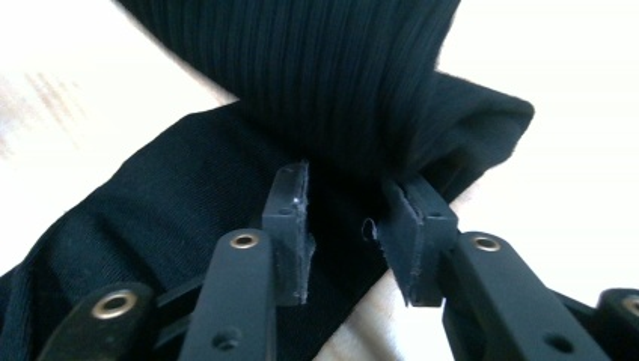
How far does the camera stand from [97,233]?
0.096 m

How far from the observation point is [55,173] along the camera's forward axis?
0.402ft

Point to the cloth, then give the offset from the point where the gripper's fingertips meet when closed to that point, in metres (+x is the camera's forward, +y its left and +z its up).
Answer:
[324,74], offset (-0.044, 0.008, 0.029)

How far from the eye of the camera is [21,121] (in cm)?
13.6

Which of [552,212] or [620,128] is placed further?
[620,128]

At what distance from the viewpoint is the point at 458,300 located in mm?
62

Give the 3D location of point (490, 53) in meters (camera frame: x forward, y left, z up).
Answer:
(0.160, -0.084, 0.063)

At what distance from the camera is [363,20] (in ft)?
0.205

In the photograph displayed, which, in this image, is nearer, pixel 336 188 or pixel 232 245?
pixel 232 245

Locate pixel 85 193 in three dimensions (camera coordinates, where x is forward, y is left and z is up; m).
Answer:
(0.118, 0.085, -0.005)

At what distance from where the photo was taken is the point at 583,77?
0.152 m

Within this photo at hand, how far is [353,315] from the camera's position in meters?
0.093

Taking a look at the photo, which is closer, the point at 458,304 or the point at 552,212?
the point at 458,304

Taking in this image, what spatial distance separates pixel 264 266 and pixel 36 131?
0.134 metres

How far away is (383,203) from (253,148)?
4.9 centimetres

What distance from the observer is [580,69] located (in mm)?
155

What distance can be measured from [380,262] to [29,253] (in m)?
0.102
